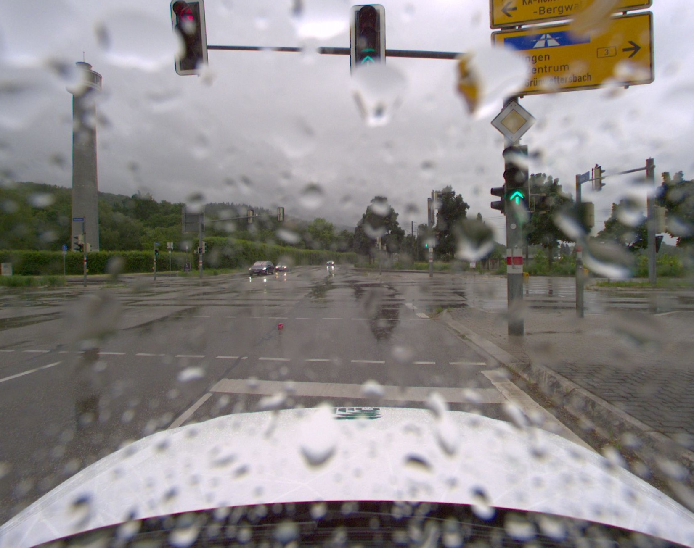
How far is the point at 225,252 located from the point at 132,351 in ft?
146

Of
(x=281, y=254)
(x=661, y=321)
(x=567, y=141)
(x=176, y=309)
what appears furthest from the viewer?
(x=281, y=254)

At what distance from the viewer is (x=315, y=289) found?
62.8ft

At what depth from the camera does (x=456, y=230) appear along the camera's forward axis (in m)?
44.9

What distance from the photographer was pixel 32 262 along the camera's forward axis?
42461 millimetres

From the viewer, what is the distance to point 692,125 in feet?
22.3

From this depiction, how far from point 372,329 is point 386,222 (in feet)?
146

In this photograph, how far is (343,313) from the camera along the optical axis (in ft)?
36.1

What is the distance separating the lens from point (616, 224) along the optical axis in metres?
51.1

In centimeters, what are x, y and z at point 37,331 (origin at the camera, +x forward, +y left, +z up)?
(895, 681, -124)

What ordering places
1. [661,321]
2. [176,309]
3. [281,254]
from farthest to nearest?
[281,254] → [176,309] → [661,321]

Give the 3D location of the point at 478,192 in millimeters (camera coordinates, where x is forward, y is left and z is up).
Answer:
(7906, -2556, 1571)

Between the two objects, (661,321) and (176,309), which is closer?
(661,321)

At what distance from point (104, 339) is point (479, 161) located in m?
7.96

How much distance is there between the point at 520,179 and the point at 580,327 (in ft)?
11.1

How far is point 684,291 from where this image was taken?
16.2 metres

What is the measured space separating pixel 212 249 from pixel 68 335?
4151 cm

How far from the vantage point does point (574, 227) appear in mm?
37447

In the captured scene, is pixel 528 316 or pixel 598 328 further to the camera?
pixel 528 316

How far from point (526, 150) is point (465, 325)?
367cm

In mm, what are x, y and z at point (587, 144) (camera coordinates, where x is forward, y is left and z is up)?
(7312, -4340, 2307)

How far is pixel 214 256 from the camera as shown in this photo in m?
48.7

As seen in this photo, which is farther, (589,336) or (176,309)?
(176,309)
